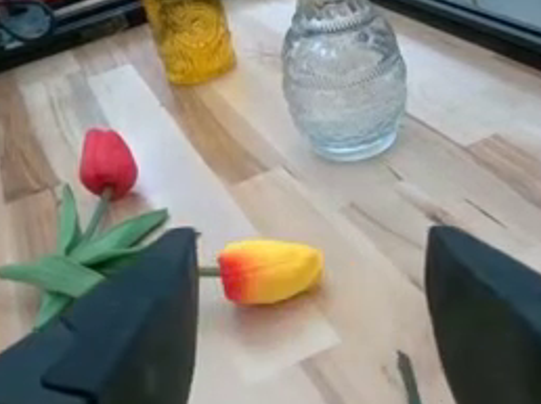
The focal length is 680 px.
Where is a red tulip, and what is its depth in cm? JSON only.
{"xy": [110, 158], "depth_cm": 41.3}
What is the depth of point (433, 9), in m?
0.569
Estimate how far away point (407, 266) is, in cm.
31.7
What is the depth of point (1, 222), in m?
0.431
